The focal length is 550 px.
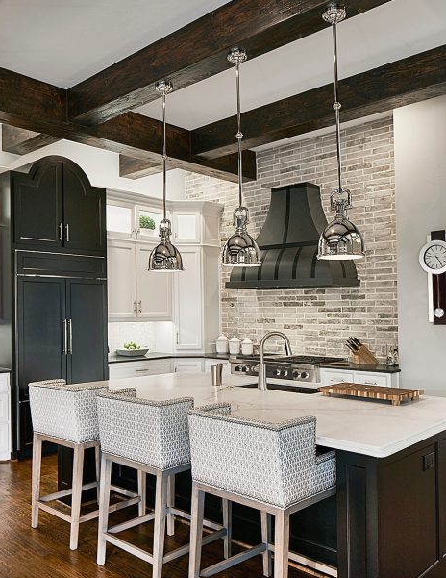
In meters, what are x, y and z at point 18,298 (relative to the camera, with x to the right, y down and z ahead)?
(-1.95, 0.10, 5.29)

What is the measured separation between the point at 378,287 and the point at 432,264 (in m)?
0.94

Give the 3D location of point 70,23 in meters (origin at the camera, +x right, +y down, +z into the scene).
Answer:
(-0.89, -1.55, 3.34)

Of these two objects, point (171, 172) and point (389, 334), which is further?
point (171, 172)

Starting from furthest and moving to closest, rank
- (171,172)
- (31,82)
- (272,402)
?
1. (171,172)
2. (31,82)
3. (272,402)

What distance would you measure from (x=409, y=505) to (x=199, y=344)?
15.0 ft

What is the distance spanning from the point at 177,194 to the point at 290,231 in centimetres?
232

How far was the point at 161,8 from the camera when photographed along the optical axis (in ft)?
10.4

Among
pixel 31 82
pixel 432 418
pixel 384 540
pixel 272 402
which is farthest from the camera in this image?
pixel 31 82

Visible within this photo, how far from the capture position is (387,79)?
13.5 ft

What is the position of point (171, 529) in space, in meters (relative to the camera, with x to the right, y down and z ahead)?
(-0.32, 1.50, 3.38)

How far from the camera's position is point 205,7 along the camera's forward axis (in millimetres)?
3185

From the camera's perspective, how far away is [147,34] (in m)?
3.50

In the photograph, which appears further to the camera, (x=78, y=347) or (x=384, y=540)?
(x=78, y=347)

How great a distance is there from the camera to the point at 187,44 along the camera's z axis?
339cm

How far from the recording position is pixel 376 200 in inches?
221

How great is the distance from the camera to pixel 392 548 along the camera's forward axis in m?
2.28

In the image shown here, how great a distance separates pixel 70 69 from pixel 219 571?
337 cm

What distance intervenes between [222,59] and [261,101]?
146 cm

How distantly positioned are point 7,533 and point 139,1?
3.28 m

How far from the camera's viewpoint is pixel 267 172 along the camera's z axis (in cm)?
663

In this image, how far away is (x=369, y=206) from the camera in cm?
567

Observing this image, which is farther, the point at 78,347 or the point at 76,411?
the point at 78,347
